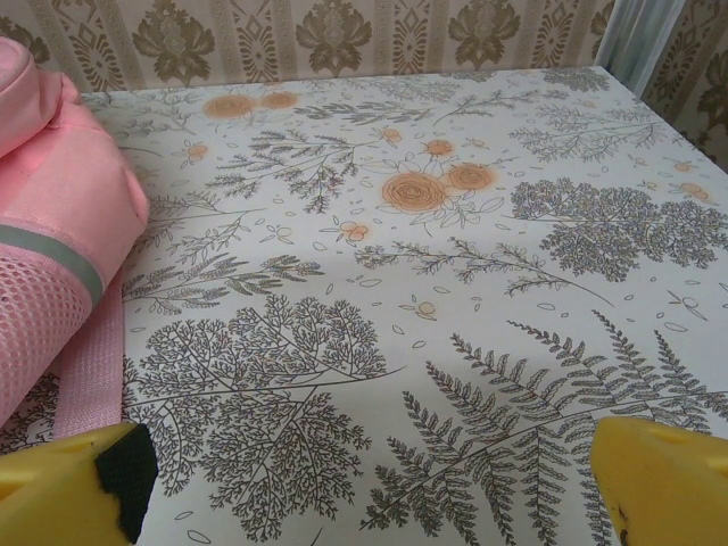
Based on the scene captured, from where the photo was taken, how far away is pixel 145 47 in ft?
1.273

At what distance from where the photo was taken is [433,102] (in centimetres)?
36.3

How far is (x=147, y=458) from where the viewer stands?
9.2 centimetres

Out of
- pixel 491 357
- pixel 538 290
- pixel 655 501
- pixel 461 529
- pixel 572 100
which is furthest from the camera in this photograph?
pixel 572 100

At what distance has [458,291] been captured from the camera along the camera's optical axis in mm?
224

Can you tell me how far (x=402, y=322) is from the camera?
211mm

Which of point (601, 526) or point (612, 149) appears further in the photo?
point (612, 149)

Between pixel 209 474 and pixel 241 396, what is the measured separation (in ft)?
0.106

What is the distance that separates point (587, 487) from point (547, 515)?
2.0 centimetres

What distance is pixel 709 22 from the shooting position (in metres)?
0.360

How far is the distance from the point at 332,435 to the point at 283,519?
0.034 m

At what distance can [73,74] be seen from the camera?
1.297 ft

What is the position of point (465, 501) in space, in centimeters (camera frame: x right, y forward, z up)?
(3.5, 15.8, -8.2)

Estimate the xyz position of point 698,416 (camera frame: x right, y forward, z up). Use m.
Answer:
(0.135, 0.179, -0.059)

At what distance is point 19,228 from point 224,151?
6.37 inches

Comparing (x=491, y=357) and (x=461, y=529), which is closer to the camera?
(x=461, y=529)

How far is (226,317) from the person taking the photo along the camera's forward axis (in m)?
0.213

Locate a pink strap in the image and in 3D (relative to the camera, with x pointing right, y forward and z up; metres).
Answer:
[97, 365], at (-0.120, 0.195, -0.041)
